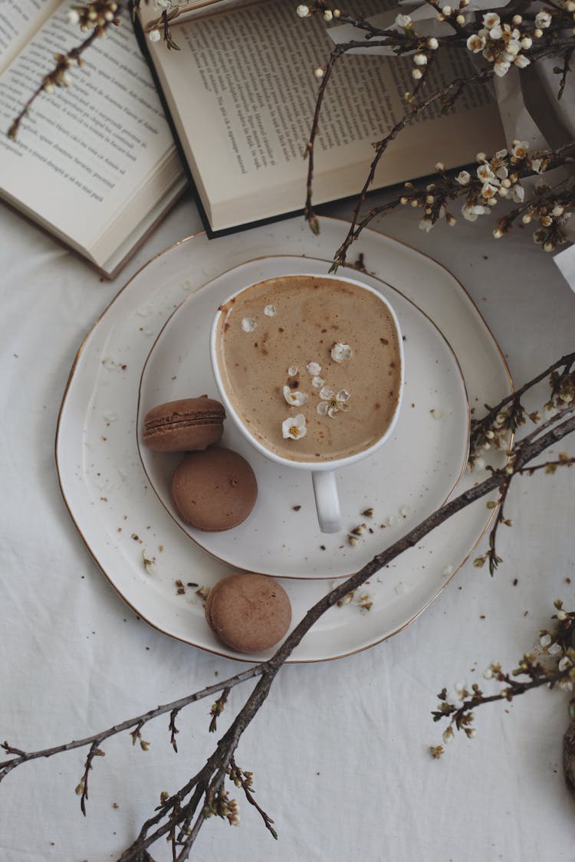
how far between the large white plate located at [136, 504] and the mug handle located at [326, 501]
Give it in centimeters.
11.8 cm.

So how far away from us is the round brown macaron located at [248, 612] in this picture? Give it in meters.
0.577 m.

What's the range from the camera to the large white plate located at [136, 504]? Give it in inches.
23.7 in.

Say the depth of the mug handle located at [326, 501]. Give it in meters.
0.540 m.

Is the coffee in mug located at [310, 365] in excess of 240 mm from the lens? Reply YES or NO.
YES.

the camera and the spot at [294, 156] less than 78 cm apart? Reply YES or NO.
YES.

